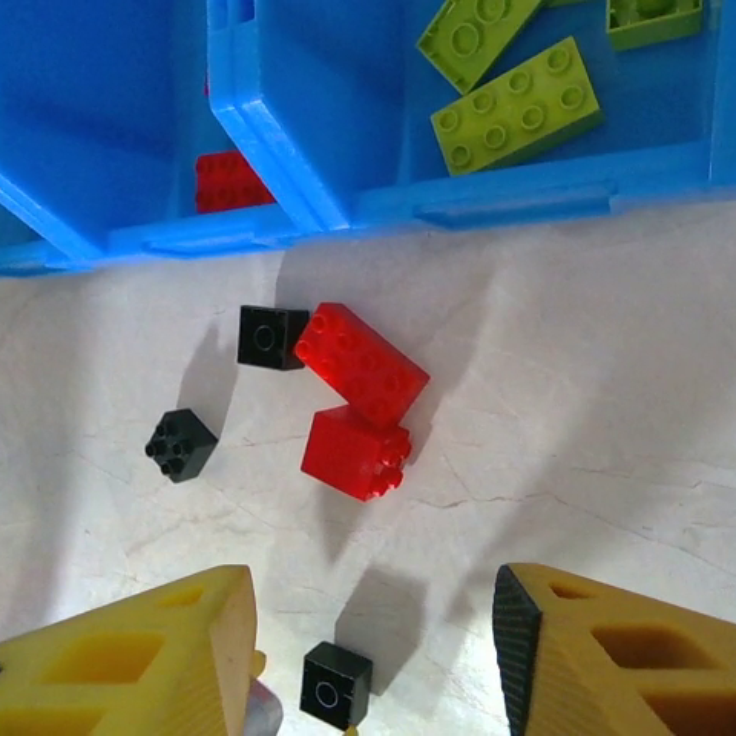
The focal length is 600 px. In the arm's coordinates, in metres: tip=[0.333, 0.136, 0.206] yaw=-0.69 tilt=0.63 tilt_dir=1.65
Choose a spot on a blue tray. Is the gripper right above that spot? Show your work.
Blue tray: pixel (327, 92)
Going straight down, the gripper lands at: (574, 438)
Error right in the image ≈ -0.078 m
Error up in the image ≈ 0.139 m
Image right, in the arm's axes = (cos(yaw), sin(yaw)) = (cos(-0.69), sin(-0.69)) = (0.771, -0.637)
Image up, in the arm's axes = (-sin(yaw), cos(yaw)) = (0.637, 0.771)
Move = error right × image right + error up × image up = -0.078 × (0.771, -0.637) + 0.139 × (0.637, 0.771) = (0.028, 0.157) m
New position = tip + move = (0.333, 0.136) + (0.028, 0.157) = (0.361, 0.293) m
Distance to move = √(0.028² + 0.157²) = 0.159 m
Lined up (within 0.02 m)? 0.159 ≥ 0.02, so no
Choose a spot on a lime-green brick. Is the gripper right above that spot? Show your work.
Lime-green brick: pixel (542, 103)
Going straight down, the gripper lands at: (574, 438)
Error right in the image ≈ -0.008 m
Error up in the image ≈ 0.139 m
Image right, in the arm's axes = (cos(yaw), sin(yaw)) = (cos(-0.69), sin(-0.69)) = (0.771, -0.637)
Image up, in the arm's axes = (-sin(yaw), cos(yaw)) = (0.637, 0.771)
Move = error right × image right + error up × image up = -0.008 × (0.771, -0.637) + 0.139 × (0.637, 0.771) = (0.082, 0.112) m
New position = tip + move = (0.333, 0.136) + (0.082, 0.112) = (0.415, 0.248) m
Distance to move = √(0.082² + 0.112²) = 0.139 m
Lined up (within 0.02 m)? 0.139 ≥ 0.02, so no
